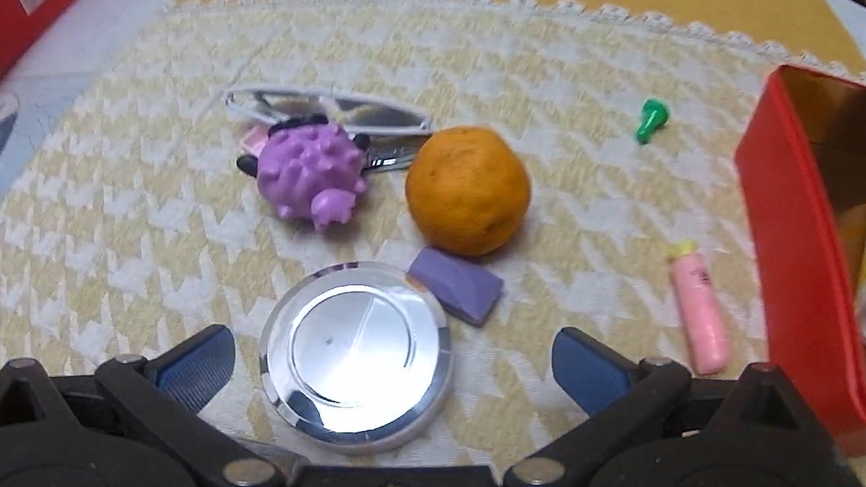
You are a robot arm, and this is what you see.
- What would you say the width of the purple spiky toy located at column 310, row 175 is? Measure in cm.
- Close to 5.0 centimetres.
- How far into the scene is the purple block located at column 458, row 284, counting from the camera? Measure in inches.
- 7.9 inches from the camera.
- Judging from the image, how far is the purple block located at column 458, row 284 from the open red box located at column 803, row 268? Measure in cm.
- approx 15.2 centimetres
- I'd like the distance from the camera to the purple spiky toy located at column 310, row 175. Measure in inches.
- It's about 8.5 inches away.
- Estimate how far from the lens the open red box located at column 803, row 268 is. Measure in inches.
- That's 5.9 inches.
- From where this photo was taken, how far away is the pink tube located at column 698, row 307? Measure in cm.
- The camera is 17.8 centimetres from the pink tube located at column 698, row 307.
